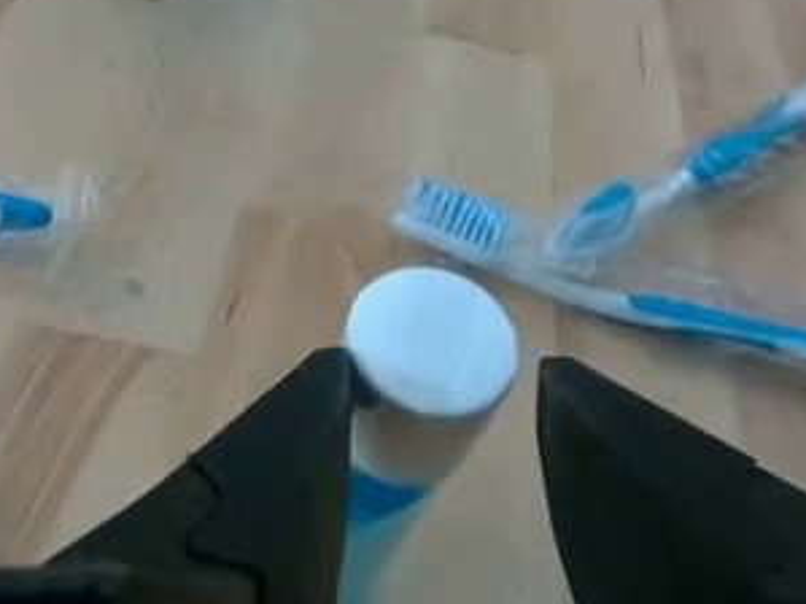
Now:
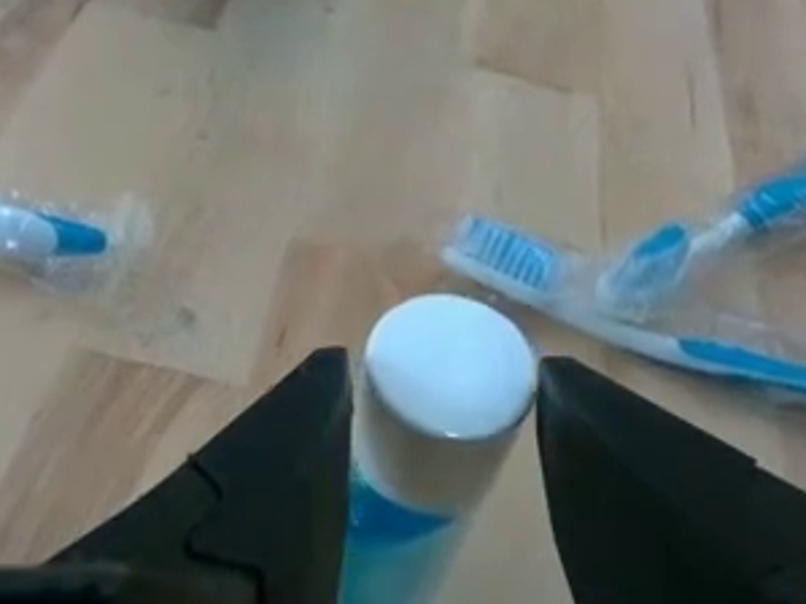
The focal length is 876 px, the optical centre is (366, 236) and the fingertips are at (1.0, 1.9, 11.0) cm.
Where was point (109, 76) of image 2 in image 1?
[54, 51]
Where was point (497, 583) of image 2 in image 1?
[457, 546]
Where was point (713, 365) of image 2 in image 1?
[663, 320]
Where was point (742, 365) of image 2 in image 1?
[692, 319]
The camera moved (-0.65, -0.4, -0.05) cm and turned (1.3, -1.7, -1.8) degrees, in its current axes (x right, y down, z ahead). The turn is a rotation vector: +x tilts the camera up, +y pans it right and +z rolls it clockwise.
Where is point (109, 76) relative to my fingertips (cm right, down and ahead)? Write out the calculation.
Same point in image 1: (54, 51)
Lens distortion: small, but there's too little parallax to triangulate reliably
Depth ≈ 26.8 cm
Right of the camera = (x - centre x) · depth / focal length = (109 - 366) · 26.8 / 876 = -7.9 cm
Down from the camera = (y - centre y) · depth / focal length = (76 - 236) · 26.8 / 876 = -4.9 cm
From the fingertips = (right, down, depth) - fingertips = (-7.9, -4.9, 26.8) - (1.0, 1.9, 11.0) = (-8.9, -6.8, 15.8) cm
Would the fingertips close on that exact spot? no
